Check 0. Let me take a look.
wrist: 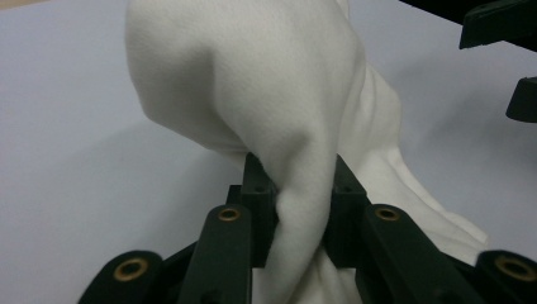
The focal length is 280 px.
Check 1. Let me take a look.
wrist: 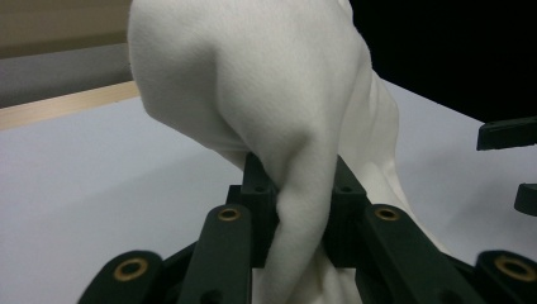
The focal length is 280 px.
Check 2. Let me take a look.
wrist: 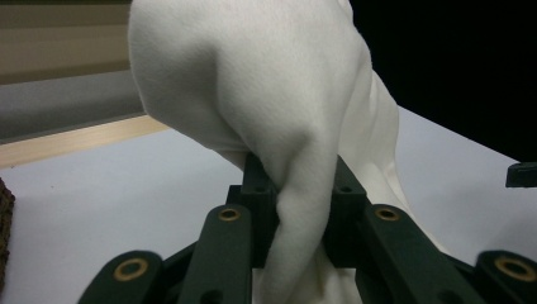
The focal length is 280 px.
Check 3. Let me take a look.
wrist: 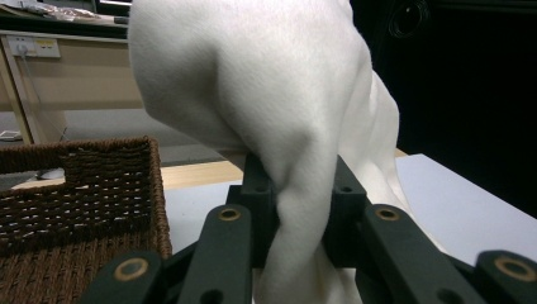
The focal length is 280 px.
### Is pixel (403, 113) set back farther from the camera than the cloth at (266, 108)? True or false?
True.

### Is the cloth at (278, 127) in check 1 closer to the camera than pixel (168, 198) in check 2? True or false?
True.

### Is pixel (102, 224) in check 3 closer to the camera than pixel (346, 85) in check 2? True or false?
False.

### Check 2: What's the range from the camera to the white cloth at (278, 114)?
73 millimeters.

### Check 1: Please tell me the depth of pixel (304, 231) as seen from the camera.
76 millimeters.

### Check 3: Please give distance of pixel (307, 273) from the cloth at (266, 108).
50 millimeters.

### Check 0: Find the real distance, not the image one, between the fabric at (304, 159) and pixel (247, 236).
26 millimeters.

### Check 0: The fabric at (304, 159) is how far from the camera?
75 millimeters.

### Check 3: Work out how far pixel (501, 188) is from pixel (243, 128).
1215 millimeters.

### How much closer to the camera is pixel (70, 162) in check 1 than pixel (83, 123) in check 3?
1723 millimeters.

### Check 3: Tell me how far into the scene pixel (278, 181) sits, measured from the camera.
84 millimeters.

